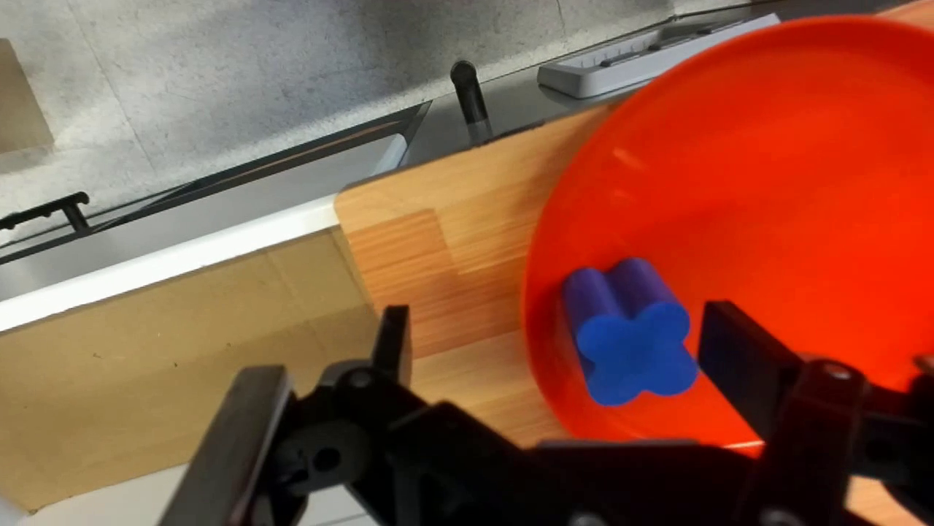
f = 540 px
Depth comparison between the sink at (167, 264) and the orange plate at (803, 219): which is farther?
sink
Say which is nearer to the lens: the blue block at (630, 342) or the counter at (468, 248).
blue block
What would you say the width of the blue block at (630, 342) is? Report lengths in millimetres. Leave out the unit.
37
